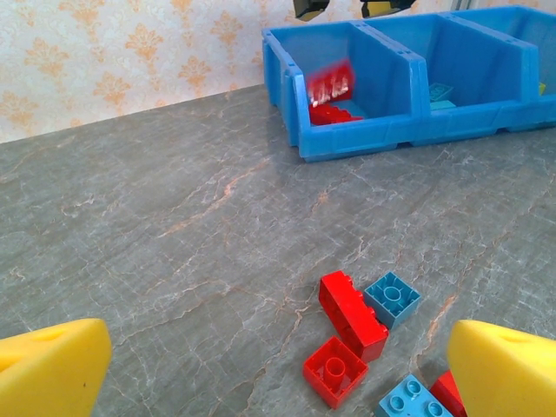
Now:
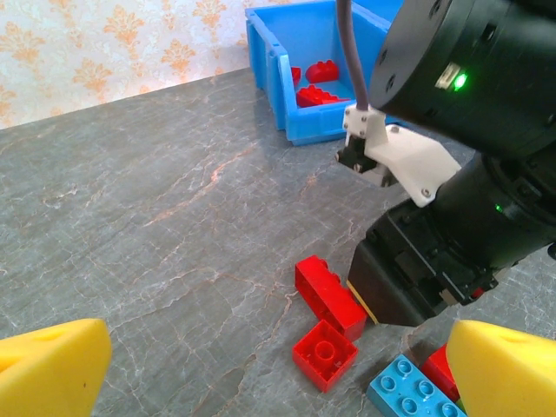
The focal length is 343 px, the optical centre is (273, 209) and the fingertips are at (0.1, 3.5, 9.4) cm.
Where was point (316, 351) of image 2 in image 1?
[326, 367]
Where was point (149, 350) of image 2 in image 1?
[161, 360]
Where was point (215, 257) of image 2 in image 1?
[226, 270]
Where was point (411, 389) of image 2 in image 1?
[420, 410]
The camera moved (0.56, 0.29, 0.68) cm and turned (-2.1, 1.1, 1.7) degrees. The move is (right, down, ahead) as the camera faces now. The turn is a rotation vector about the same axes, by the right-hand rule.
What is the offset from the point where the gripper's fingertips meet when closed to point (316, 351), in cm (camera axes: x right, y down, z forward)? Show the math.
In image 1: (326, 367)
Lens distortion: small
With the camera's turn undone = (326, 367) rotated by (2.1, -1.1, -1.7) degrees = (323, 350)
Disparity in x = 323 - 316 = 7 px, too small to triangulate
Depth ~ 22.5 cm
Right of the camera = (x - centre x) * depth / focal length = (316 - 273) * 22.5 / 343 = 2.8 cm
Down from the camera = (y - centre y) * depth / focal length = (351 - 209) * 22.5 / 343 = 9.3 cm
Offset = (right, down, depth) - fingertips = (2.8, 9.3, 22.5) - (0.1, 3.5, 9.4) = (2.7, 5.8, 13.1) cm
Between the fingers? no
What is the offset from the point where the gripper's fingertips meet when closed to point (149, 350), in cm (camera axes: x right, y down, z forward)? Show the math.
In image 1: (161, 360)
Lens distortion: small
With the camera's turn undone = (161, 360) rotated by (2.1, -1.1, -1.7) degrees = (160, 349)
Disparity in x = 160 - 149 = 11 px
Pixels from centre = 160 - 273 = -113 px
Depth = (focal length * move right - pixels from centre * move ahead) / disparity = (343 * 0.56 - (-113) * 0.68) / 11 = (192.08 - (-76.84)) / 11 = 268.92 / 11 = 24.4 cm
Right of the camera = (x - centre x) * depth / focal length = (149 - 273) * 24.4 / 343 = -8.8 cm
Down from the camera = (y - centre y) * depth / focal length = (350 - 209) * 24.4 / 343 = 10.0 cm
Offset = (right, down, depth) - fingertips = (-8.8, 10.0, 24.4) - (0.1, 3.5, 9.4) = (-8.9, 6.5, 15.0) cm
Between the fingers? no
